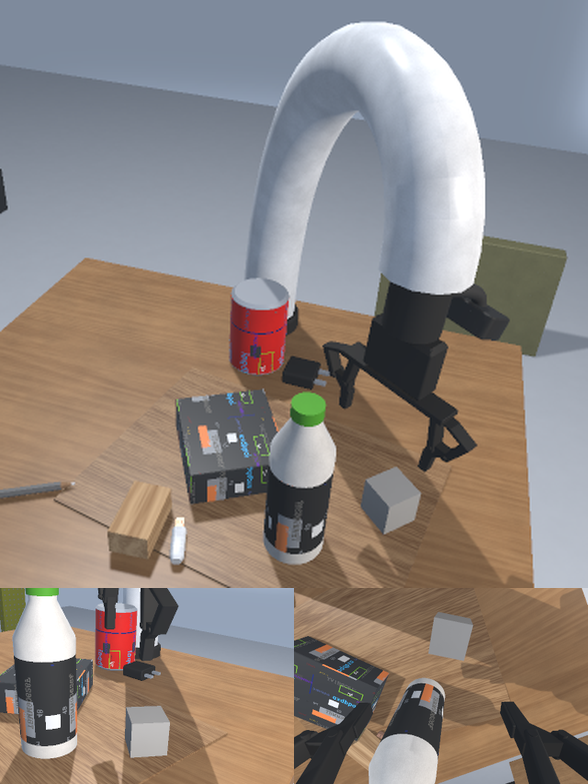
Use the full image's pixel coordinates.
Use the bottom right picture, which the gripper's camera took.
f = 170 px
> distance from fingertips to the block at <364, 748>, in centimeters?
approx. 22.7 centimeters
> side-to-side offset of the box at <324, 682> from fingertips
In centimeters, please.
14.5 centimeters left
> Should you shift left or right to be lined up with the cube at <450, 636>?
right
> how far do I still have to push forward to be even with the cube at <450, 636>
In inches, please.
approx. 3.1 inches
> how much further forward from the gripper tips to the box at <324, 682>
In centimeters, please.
approx. 8.6 centimeters
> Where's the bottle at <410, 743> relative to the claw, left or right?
left
